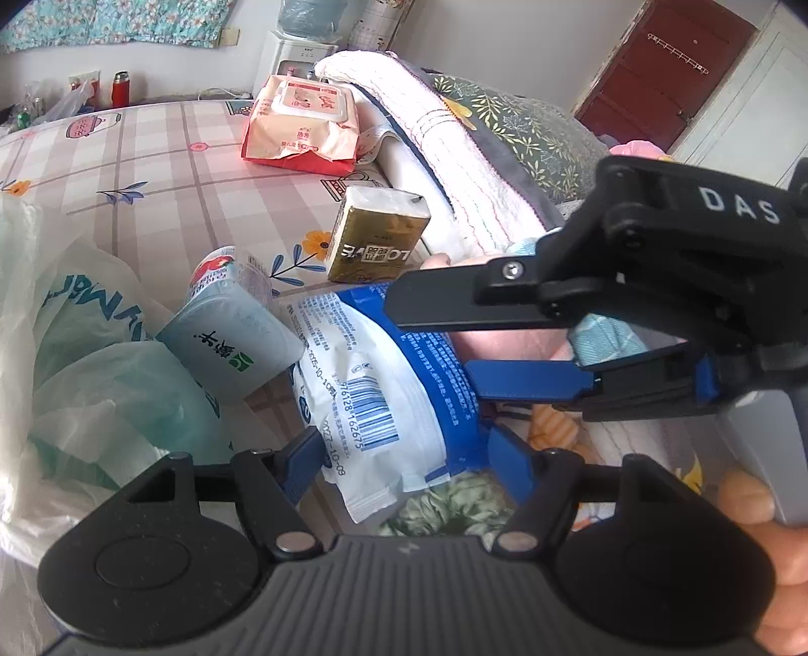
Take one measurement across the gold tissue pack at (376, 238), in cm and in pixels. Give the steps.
Physical size: about 5.4 cm
Edge pixels: (333, 227), (414, 248)
Apparent size = sqrt((414 - 333)^2 + (248 - 227)^2) = 84 px
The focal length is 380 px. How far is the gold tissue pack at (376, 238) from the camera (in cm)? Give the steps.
Depth = focal length * physical size / apparent size = 380 * 5.4 / 84 = 24.4 cm
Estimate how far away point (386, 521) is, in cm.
18.0
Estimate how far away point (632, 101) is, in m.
1.898
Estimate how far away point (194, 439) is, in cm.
11.9
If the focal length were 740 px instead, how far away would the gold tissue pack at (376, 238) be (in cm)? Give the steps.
Depth = focal length * physical size / apparent size = 740 * 5.4 / 84 = 47.6 cm
